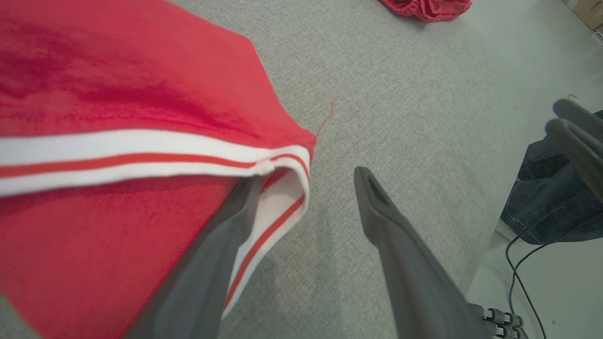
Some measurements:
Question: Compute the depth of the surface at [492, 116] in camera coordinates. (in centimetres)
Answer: I'd say 27.2 centimetres.

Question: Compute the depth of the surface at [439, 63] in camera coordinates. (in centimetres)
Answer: I'd say 26.9 centimetres.

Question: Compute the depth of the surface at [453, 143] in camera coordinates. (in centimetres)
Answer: I'd say 22.8 centimetres.

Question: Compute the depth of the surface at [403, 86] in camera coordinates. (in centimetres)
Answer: I'd say 23.1 centimetres.

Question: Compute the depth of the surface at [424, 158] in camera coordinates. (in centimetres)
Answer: I'd say 20.7 centimetres.

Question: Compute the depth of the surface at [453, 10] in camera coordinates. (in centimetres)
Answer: I'd say 30.4 centimetres.

